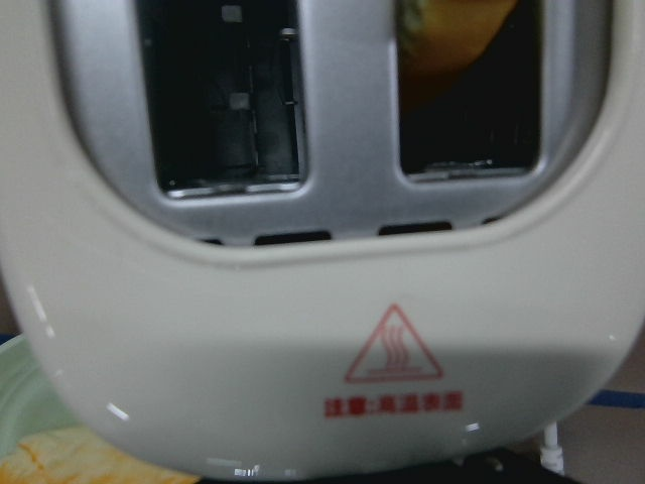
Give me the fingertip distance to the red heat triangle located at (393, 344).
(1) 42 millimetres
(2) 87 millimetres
2
